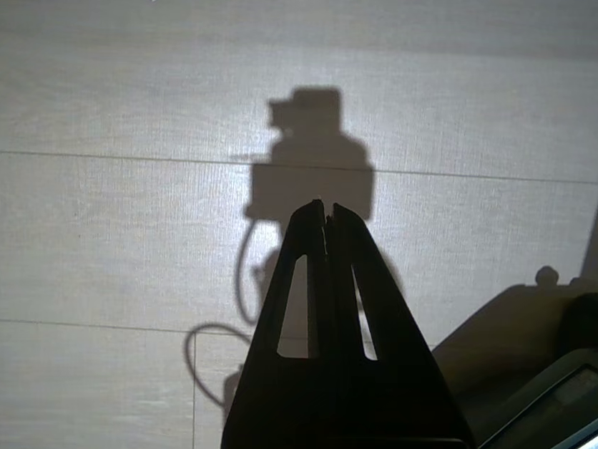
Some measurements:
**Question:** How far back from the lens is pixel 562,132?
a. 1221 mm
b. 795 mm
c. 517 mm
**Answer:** c

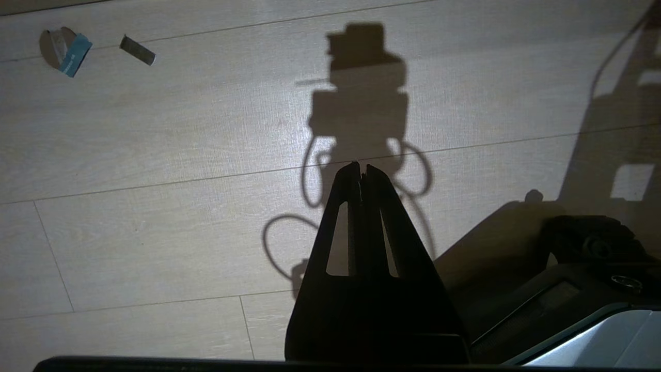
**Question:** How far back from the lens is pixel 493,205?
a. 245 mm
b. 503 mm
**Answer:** b

